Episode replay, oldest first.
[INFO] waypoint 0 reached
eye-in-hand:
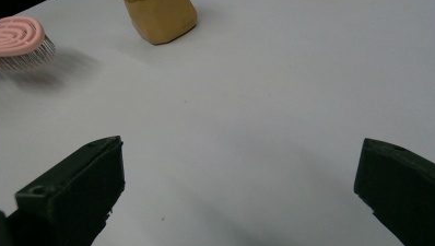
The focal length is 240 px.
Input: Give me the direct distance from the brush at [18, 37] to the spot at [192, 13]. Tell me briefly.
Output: About 20.0 centimetres, straight-line.
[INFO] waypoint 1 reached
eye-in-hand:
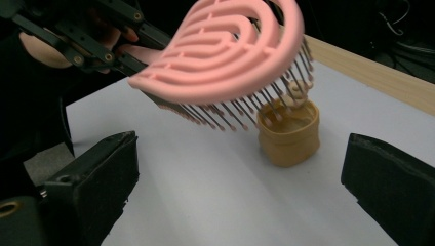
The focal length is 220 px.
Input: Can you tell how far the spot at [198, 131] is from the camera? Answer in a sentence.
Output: It's about 39.5 centimetres away.
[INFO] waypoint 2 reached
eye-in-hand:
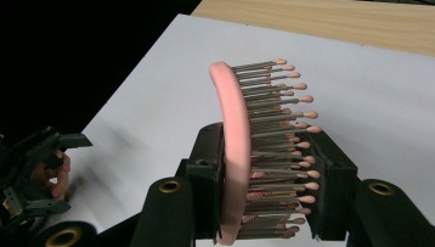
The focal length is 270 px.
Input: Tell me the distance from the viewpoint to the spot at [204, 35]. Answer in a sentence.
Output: The spot at [204, 35] sits about 50.1 centimetres away.
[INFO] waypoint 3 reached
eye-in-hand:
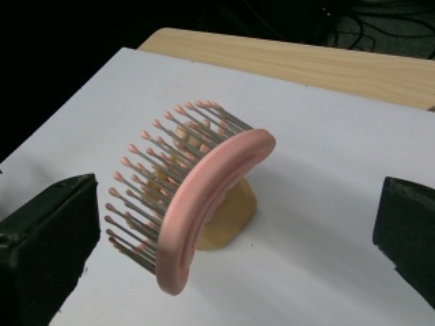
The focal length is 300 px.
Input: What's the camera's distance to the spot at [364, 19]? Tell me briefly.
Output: Maybe 146.8 centimetres.
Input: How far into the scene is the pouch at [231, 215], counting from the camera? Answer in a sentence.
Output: It's roughly 25.5 centimetres from the lens.
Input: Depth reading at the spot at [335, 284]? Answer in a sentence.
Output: I'd say 23.4 centimetres.
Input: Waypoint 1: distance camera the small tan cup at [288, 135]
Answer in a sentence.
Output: The depth is 26.2 centimetres.
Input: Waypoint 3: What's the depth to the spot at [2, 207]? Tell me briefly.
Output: Around 42.7 centimetres.
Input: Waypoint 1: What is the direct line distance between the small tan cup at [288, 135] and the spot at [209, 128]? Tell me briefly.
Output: approx 16.5 centimetres
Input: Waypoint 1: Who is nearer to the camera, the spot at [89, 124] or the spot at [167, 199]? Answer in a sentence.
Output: It's the spot at [167, 199].
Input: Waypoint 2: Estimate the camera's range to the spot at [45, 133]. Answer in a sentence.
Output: It's roughly 39.1 centimetres from the lens.
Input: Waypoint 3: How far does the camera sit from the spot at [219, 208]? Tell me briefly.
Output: 23.8 centimetres from the camera.
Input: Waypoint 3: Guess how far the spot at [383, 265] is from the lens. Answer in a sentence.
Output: It's 23.1 centimetres away.
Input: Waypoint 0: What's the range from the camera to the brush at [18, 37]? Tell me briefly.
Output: 26.2 centimetres from the camera.
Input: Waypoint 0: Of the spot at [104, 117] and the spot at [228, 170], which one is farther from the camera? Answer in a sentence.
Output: It's the spot at [104, 117].
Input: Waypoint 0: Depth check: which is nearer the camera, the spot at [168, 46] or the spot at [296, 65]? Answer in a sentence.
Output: That's the spot at [296, 65].
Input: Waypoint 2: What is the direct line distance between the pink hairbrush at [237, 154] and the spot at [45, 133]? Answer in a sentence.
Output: I get 40.2 centimetres.
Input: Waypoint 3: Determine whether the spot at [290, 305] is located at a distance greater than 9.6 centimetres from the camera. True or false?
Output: True.
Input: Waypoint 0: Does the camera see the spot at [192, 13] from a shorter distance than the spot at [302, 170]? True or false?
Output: False.
